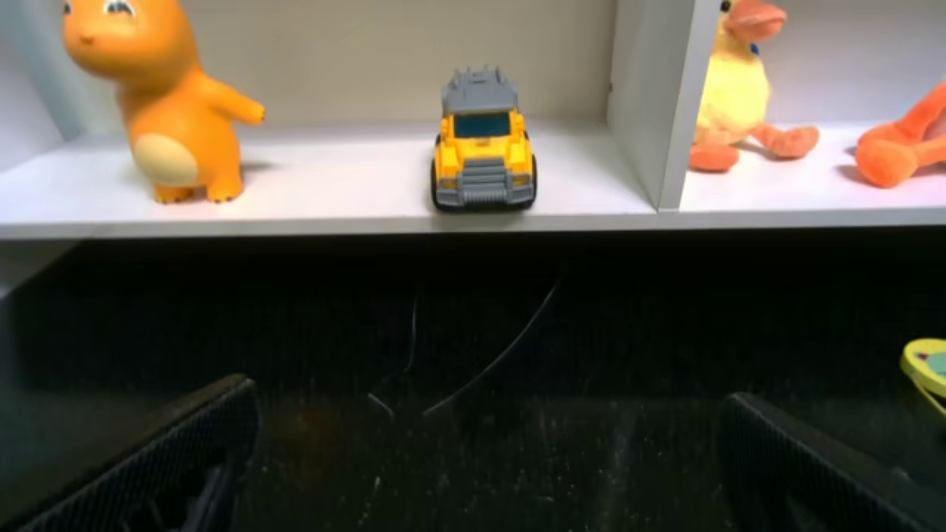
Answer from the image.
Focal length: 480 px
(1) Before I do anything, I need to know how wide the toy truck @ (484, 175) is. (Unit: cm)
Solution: 5.3 cm
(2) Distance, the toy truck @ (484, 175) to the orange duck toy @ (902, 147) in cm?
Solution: 25.5 cm
